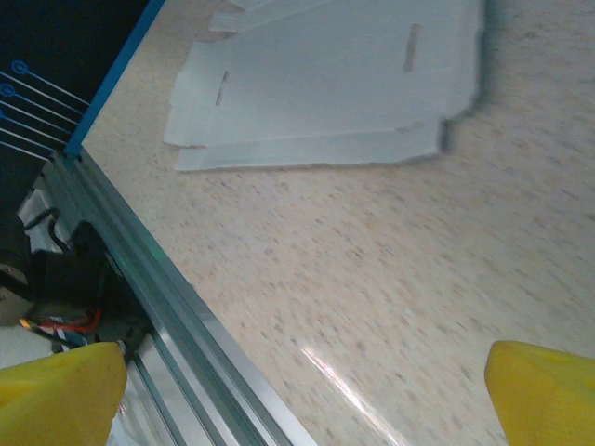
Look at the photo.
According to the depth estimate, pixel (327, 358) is 22.8 cm from the camera.
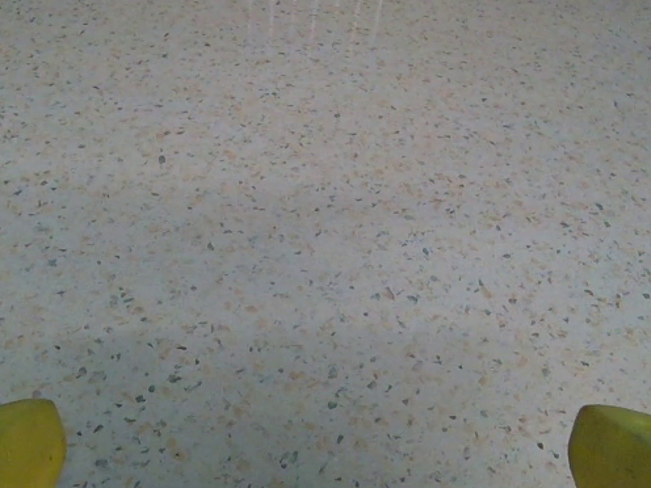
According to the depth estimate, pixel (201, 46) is 30.3 cm from the camera.
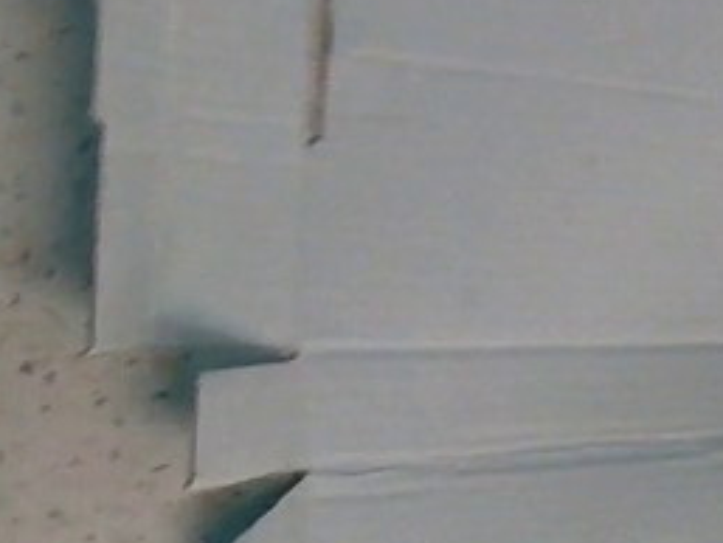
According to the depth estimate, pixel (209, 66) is 23.3 cm from the camera.
